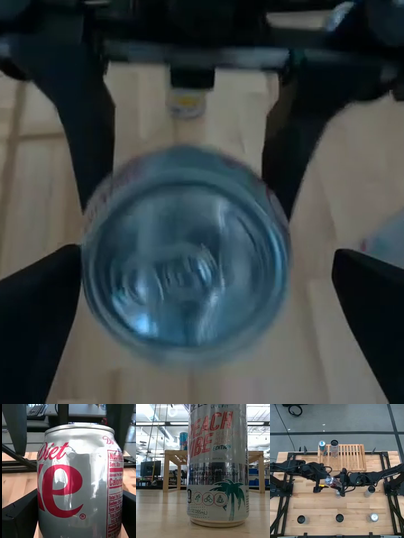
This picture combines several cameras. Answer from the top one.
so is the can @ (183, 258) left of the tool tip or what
Yes
